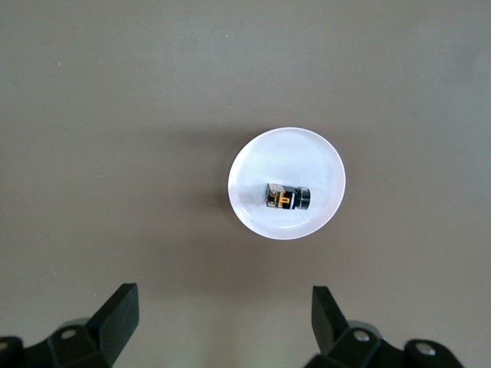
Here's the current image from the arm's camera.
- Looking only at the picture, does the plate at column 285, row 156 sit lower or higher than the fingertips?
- higher
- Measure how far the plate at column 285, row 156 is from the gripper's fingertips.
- around 33.1 cm
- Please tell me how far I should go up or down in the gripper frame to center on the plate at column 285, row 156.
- up by 6.9 cm
